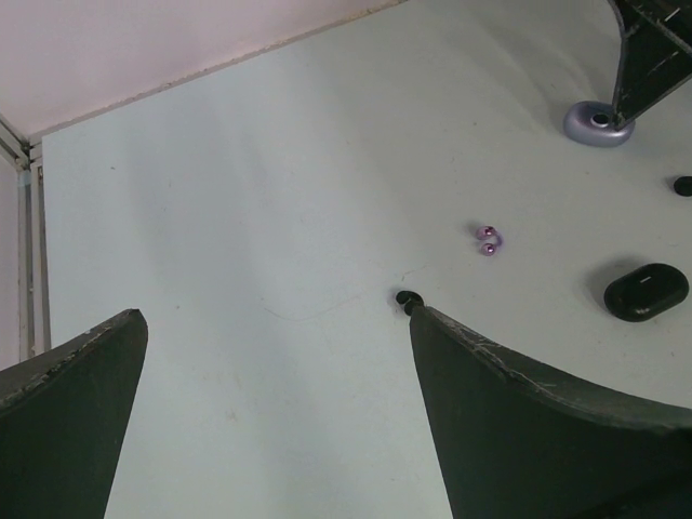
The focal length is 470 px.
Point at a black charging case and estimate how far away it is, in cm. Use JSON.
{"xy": [647, 291], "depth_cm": 38.6}
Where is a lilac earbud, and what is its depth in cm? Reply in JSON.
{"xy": [489, 239], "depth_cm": 45.6}
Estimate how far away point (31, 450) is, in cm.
8.2
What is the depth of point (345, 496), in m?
0.374
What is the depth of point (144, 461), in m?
0.417
